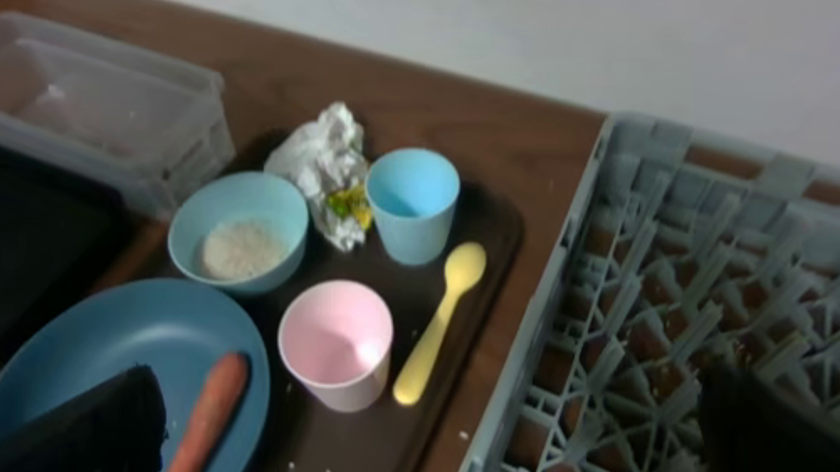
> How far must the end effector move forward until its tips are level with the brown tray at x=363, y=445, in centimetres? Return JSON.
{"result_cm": 21.8}
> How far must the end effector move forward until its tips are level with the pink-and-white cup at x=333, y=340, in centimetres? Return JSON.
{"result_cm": 27.2}
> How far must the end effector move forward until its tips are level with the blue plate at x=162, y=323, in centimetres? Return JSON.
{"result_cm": 29.6}
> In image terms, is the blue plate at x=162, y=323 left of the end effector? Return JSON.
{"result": true}
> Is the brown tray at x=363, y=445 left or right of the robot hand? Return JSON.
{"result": "left"}
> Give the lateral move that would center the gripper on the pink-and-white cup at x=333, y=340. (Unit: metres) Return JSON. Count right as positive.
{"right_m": -0.069}
